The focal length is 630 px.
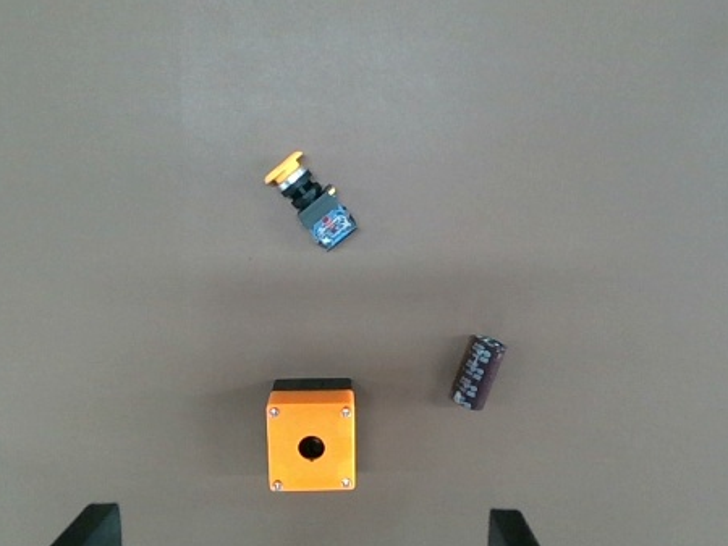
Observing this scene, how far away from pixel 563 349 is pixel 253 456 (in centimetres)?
30.5

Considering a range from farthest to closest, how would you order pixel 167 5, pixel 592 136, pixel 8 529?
pixel 8 529 → pixel 592 136 → pixel 167 5

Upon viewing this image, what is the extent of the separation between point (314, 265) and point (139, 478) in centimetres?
26.4

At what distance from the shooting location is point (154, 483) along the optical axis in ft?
1.905

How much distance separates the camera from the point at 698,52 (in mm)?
533

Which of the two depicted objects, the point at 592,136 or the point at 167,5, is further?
the point at 592,136

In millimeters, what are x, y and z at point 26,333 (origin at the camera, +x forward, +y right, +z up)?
(549, -302, -54)

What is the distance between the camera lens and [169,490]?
58.2 centimetres

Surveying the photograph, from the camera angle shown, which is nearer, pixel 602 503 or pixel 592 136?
pixel 592 136

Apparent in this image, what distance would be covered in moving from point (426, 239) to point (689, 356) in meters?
0.272

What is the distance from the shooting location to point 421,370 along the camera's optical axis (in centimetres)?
57.2

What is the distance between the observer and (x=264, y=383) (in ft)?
1.863

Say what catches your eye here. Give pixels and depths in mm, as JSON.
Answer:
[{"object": "orange-capped button", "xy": [311, 201], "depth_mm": 513}]

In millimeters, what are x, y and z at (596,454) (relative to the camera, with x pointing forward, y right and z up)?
(595, 222, -175)

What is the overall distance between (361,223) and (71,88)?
26.5cm

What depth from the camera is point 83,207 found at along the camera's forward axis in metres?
0.532

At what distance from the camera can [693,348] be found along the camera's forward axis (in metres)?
0.580

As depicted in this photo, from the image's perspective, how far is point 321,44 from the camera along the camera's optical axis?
1.699ft
